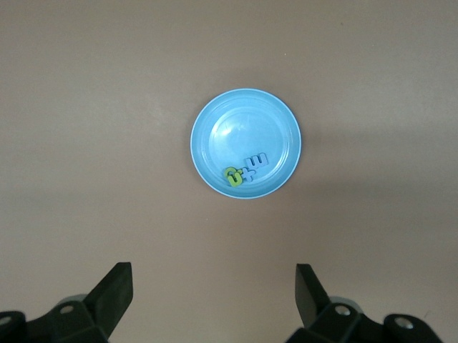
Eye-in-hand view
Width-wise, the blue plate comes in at 20 cm.
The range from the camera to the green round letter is 53 cm.
